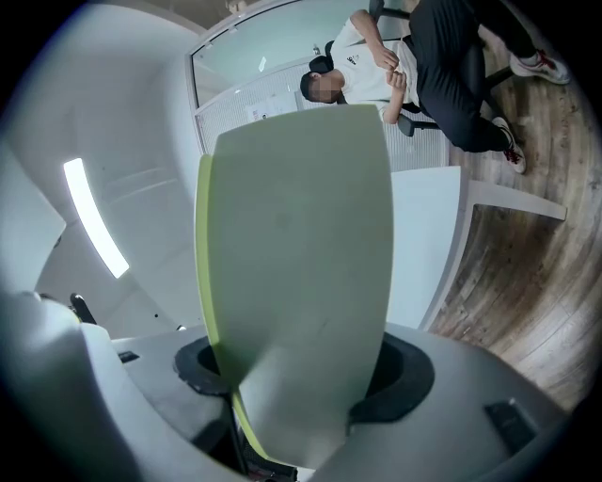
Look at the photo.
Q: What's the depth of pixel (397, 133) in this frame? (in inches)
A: 30.6 in
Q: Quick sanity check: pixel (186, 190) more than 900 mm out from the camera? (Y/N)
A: Y
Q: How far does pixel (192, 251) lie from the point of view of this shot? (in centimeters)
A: 206.7 cm
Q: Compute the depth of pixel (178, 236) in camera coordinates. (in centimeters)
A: 181.2 cm
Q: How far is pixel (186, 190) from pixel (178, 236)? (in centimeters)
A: 80.2 cm
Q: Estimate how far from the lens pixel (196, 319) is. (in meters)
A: 2.068 m
